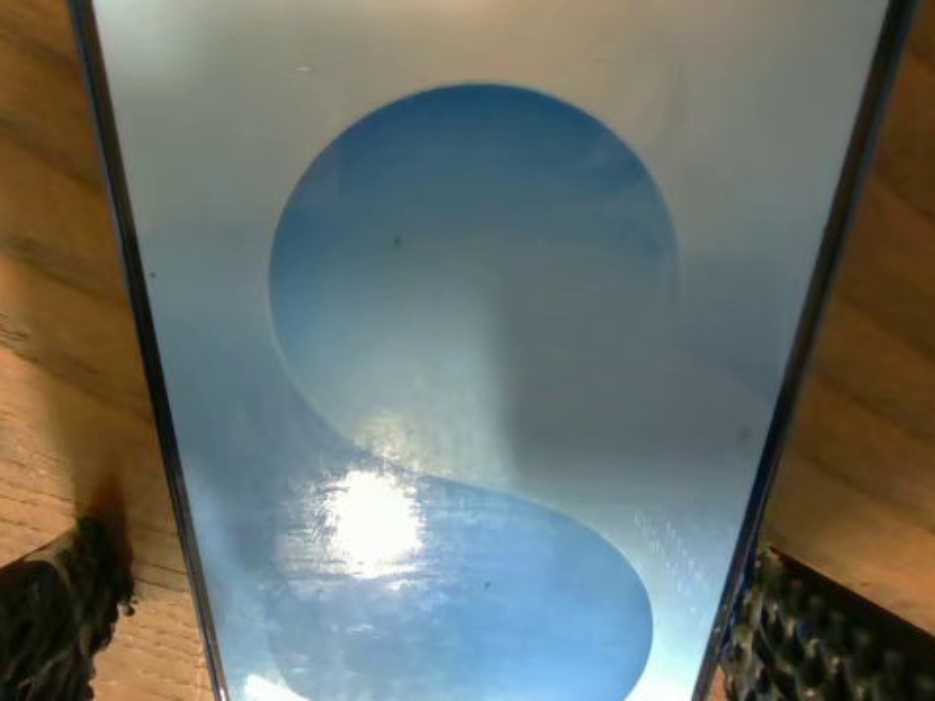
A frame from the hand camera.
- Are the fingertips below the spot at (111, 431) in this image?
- yes
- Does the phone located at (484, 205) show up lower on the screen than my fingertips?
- no
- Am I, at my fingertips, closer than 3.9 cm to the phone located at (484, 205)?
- no
